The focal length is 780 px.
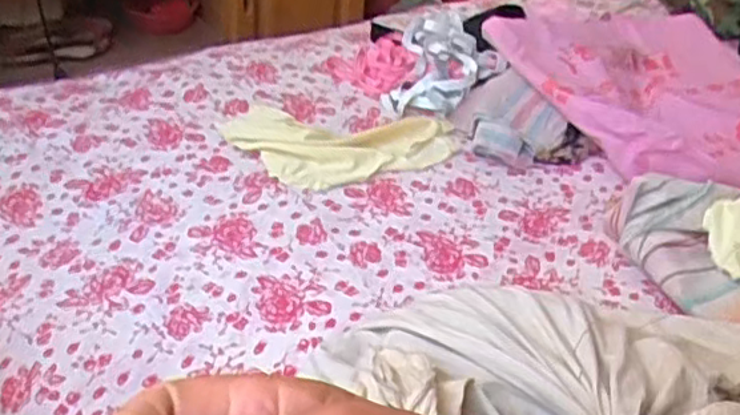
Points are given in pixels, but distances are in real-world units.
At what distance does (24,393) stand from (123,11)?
1172 mm

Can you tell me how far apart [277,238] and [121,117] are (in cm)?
32.4

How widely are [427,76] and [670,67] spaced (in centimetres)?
38.0

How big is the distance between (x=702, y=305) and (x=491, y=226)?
0.229m

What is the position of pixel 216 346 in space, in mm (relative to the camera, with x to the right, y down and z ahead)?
(-143, 129, 721)

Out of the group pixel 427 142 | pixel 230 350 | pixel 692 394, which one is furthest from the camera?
pixel 427 142

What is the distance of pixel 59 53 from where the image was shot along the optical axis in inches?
62.02

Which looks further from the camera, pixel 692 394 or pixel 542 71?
pixel 542 71

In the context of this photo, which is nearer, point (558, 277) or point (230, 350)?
point (230, 350)

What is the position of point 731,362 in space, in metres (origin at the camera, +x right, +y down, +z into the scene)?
(0.310, 0.133, 0.666)

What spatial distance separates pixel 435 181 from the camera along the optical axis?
915mm

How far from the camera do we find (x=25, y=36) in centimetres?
148.3

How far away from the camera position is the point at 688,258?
0.808 metres

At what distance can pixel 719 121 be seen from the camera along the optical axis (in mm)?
1040

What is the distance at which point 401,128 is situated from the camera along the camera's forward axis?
956mm

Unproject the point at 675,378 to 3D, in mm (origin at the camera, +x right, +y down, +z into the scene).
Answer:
(227, 127, 577)

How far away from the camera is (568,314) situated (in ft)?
2.057

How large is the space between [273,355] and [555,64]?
0.545 meters

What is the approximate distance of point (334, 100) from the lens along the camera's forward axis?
1.044 meters

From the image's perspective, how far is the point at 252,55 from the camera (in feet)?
3.754

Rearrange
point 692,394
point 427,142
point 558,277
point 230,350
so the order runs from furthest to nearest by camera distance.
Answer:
point 427,142 > point 558,277 > point 230,350 > point 692,394

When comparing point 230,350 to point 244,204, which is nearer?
point 230,350

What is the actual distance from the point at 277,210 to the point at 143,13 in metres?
1.043
